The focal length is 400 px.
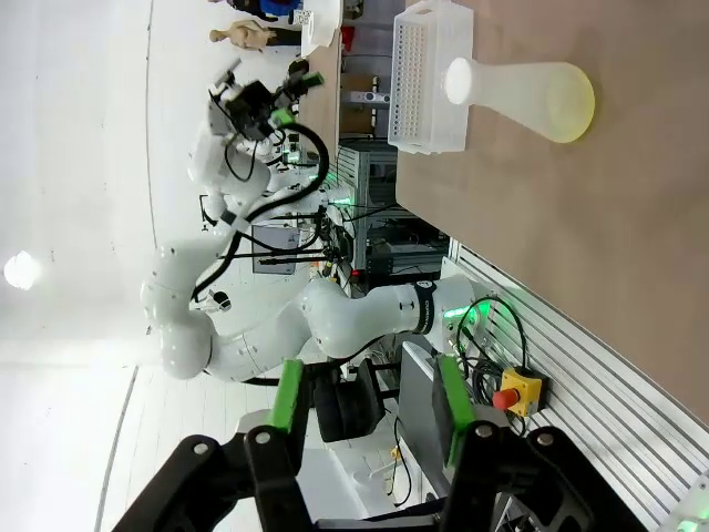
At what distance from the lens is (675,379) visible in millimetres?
307

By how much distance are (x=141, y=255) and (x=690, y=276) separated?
15.594 feet

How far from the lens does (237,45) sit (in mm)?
3935

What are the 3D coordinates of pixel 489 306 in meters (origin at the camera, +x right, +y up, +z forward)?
(0.297, -0.084, 0.873)

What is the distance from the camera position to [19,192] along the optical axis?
11.021 ft

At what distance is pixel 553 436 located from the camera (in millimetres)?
93

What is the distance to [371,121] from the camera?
372.9 cm

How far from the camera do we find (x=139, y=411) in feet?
8.855

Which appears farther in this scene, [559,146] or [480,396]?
[480,396]

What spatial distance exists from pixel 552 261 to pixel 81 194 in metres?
4.717

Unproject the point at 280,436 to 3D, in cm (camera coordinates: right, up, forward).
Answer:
(-2.1, -4.6, 10.3)

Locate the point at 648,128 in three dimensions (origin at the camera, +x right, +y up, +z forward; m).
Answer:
(0.304, 0.147, 0.323)

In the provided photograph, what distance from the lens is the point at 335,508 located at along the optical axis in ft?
6.247

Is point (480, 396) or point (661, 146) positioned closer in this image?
point (661, 146)

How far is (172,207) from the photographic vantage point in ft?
13.739

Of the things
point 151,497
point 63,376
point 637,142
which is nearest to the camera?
point 151,497

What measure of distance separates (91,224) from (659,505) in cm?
495.2

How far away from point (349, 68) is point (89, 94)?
289.5 cm

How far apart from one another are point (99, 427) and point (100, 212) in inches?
97.68

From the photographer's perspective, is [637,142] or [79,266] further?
[79,266]

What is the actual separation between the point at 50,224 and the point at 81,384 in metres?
2.018

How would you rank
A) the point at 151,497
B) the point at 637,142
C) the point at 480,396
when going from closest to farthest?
the point at 151,497 → the point at 637,142 → the point at 480,396

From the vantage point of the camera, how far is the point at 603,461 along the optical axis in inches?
21.09
